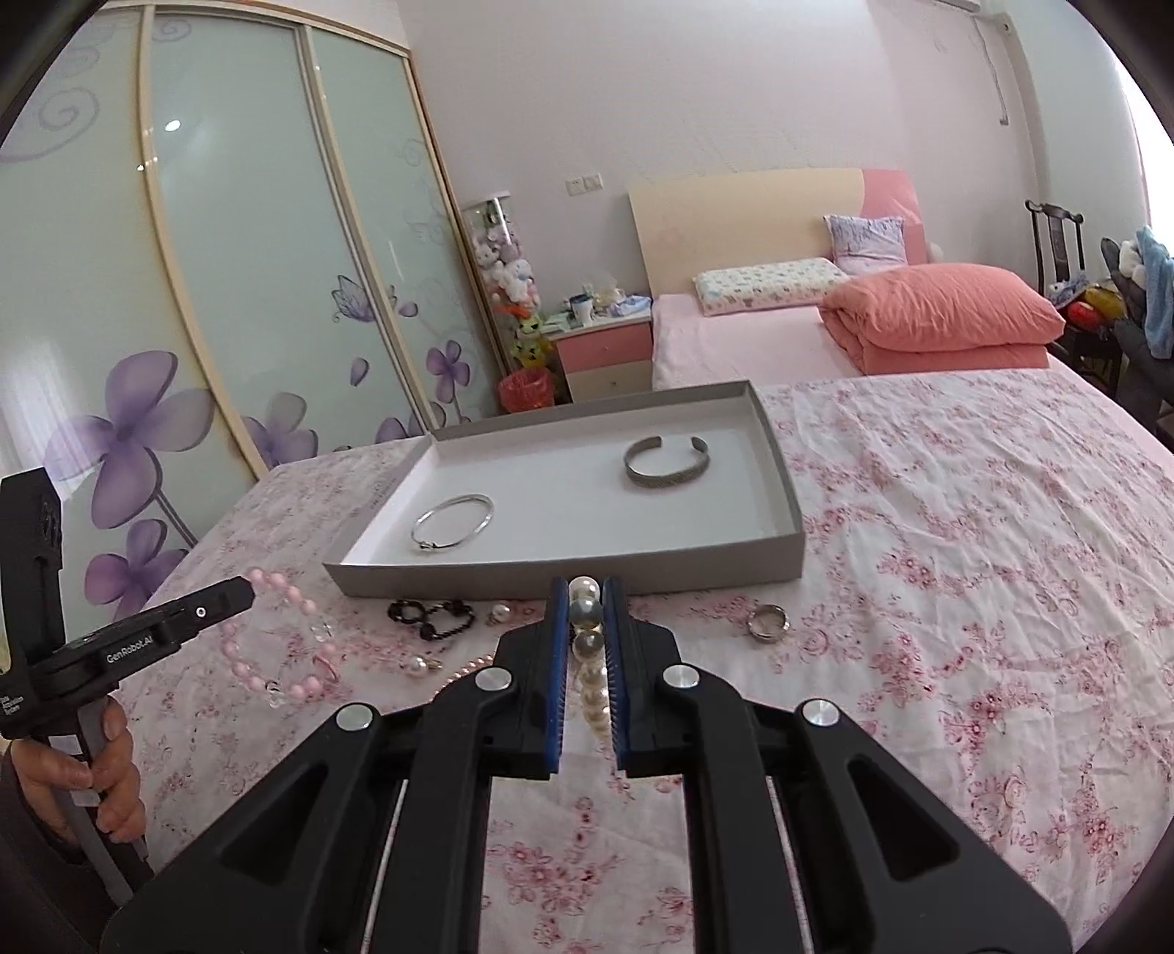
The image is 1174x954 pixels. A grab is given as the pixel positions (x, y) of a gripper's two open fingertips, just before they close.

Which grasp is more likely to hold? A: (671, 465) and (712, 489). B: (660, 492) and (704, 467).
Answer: A

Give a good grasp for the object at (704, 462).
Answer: [[669, 468], [699, 492]]

